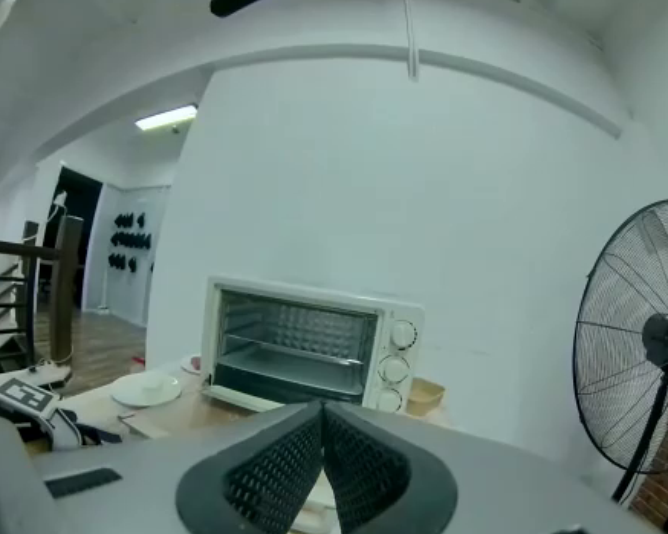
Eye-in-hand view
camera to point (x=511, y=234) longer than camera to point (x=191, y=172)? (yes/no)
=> No.
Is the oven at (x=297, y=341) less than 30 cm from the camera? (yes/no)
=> No.
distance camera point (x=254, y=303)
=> 58.0 cm.
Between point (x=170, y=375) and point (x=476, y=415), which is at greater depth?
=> Point (x=476, y=415).
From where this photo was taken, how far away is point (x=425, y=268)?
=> 73.6 cm.
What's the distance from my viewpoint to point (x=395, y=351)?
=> 37.6 cm.
